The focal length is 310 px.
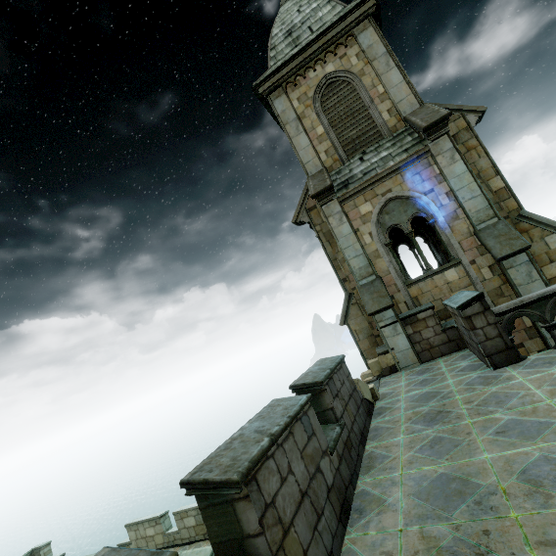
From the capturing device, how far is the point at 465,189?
34.9 ft

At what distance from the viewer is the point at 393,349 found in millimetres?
10815

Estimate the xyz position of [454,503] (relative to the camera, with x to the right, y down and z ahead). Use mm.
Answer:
(2105, 2690, 3735)

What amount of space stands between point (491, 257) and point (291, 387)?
332 inches

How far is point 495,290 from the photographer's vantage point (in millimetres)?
10258

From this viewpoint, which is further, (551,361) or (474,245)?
(474,245)

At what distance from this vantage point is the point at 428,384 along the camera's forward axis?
8283mm

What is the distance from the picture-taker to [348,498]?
4.55 m

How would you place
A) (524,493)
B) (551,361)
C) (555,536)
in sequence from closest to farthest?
(555,536)
(524,493)
(551,361)

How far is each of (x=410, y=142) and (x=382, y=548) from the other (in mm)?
11698

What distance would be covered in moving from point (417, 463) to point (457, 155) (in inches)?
390

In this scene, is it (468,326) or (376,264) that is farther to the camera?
(376,264)

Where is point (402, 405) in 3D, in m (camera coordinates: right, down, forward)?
(3.00, 3.07, 7.55)

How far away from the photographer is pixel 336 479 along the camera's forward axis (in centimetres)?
448

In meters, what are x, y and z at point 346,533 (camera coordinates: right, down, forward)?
(0.88, 3.30, 3.99)

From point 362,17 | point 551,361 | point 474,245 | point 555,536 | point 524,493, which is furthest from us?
point 362,17

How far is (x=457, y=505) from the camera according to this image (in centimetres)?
369

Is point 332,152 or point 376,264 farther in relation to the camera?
point 332,152

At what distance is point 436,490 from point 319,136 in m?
12.7

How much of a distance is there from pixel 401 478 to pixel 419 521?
101cm

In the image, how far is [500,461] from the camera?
4.13 metres

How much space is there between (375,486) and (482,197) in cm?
963

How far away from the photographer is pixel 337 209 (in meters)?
12.1
